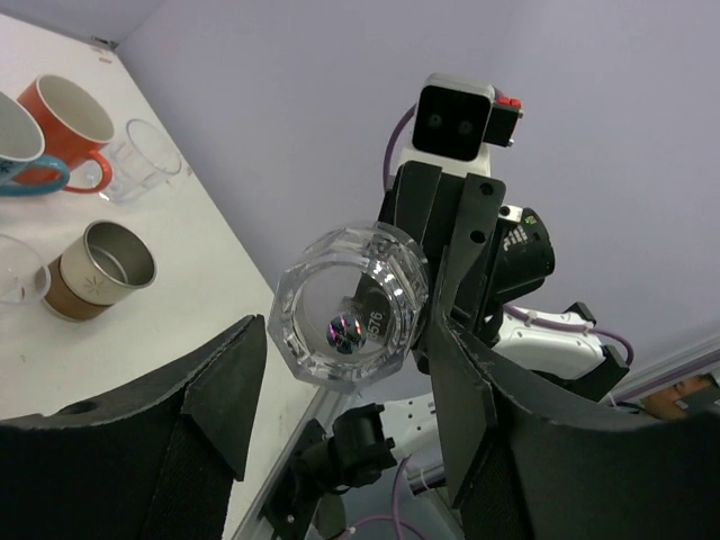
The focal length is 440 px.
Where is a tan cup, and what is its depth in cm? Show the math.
Position in the image: (93, 267)
Opposite edges: (75, 241), (113, 304)
Apparent span = sqrt((113 - 75)**2 + (304 - 241)**2) = 74 px
Real span ~ 7.1 cm
Depth = focal length * real span / apparent span = 440 * 7.1 / 74 = 42.2 cm
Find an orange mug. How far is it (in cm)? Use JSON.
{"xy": [75, 124], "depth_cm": 46.5}
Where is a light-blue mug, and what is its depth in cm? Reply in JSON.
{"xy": [20, 134], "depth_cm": 37.8}
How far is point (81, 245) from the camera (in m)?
0.394
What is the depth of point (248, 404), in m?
0.126
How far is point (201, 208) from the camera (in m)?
0.759
